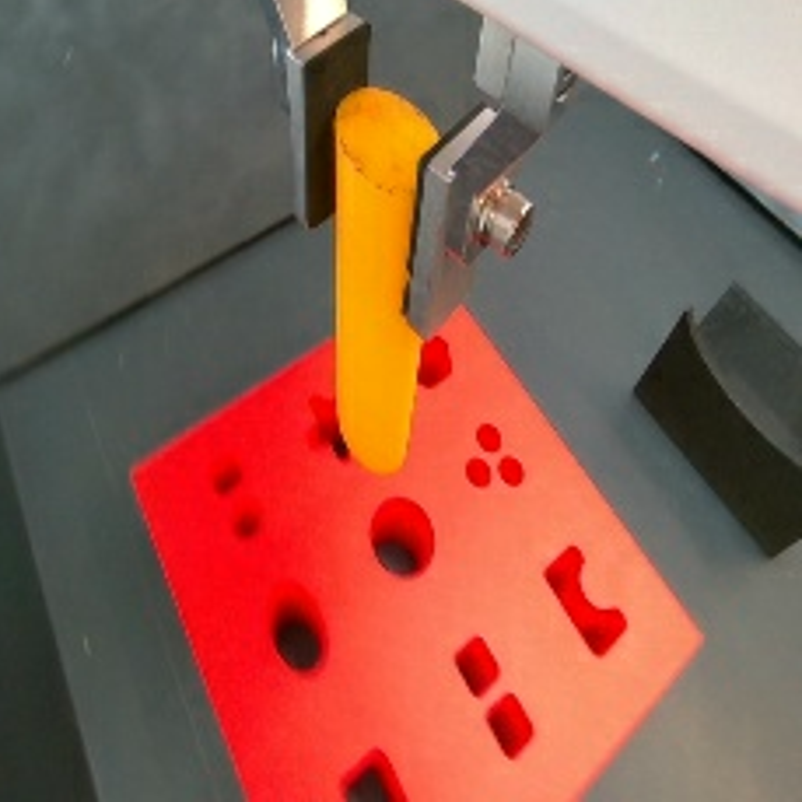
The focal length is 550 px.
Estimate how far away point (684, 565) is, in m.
0.361
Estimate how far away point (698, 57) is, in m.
0.060
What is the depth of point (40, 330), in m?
0.400
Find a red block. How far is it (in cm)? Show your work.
Position in the image: (474, 621)
Endpoints: (220, 722), (587, 477)
Apparent size = sqrt((587 - 220)**2 + (722 - 477)**2) = 441 px
Actual size ~ 23.0 cm
Depth = focal length * actual size / apparent size = 550 * 23.0 / 441 = 28.7 cm
